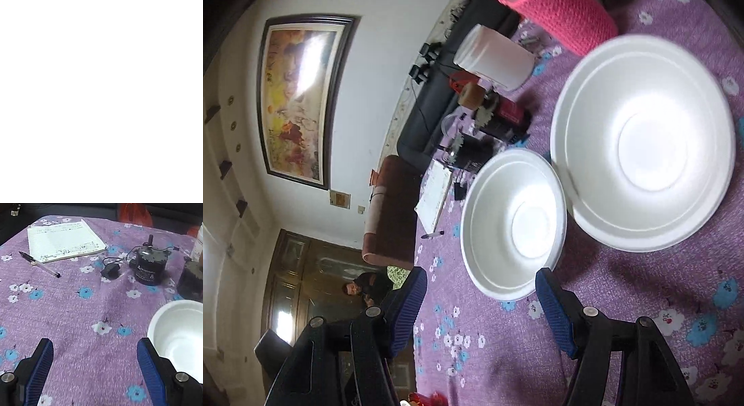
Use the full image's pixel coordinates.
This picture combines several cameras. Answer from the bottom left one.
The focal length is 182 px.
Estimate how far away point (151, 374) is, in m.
0.086
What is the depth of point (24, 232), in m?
0.479
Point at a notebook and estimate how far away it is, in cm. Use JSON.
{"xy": [65, 243], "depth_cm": 42.4}
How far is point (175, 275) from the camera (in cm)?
34.8
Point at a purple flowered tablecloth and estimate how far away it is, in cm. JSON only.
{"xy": [74, 313], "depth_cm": 27.1}
